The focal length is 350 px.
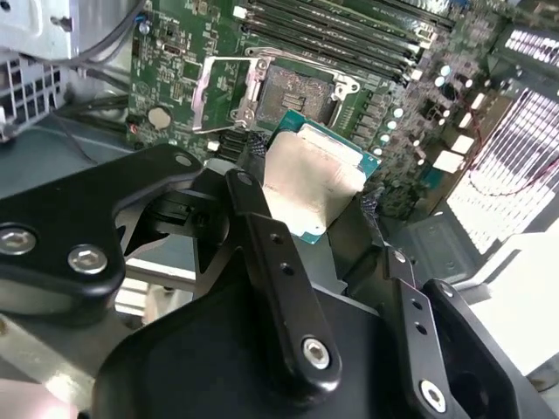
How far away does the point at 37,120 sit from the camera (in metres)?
0.29

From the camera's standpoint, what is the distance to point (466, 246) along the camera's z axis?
279 mm

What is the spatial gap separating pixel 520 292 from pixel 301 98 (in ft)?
0.75

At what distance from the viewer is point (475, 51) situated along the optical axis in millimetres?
284

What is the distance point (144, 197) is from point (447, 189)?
308mm

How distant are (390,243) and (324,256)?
0.261ft

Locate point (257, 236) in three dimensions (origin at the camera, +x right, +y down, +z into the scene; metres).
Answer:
(-0.005, 0.007, 0.083)

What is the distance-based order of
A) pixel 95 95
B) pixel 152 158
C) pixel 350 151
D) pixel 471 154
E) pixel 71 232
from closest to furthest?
1. pixel 71 232
2. pixel 152 158
3. pixel 350 151
4. pixel 471 154
5. pixel 95 95

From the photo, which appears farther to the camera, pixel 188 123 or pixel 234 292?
pixel 188 123

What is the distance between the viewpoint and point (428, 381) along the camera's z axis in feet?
0.23

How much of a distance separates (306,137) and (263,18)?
0.18m

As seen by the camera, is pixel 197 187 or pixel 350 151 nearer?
pixel 197 187

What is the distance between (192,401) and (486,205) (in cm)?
28.8

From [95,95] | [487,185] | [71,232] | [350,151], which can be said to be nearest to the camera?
[71,232]

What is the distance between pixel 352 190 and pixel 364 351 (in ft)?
0.27

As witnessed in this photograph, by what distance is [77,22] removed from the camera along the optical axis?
21.2 cm

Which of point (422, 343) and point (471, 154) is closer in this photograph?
point (422, 343)

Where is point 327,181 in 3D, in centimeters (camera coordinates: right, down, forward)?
(2.1, -1.1, 14.6)

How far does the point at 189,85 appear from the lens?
0.30 m

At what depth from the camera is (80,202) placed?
0.07 m

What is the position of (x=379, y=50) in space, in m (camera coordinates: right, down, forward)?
(0.083, -0.130, 0.283)

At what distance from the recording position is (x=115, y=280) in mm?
61

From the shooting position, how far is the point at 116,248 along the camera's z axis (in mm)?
66
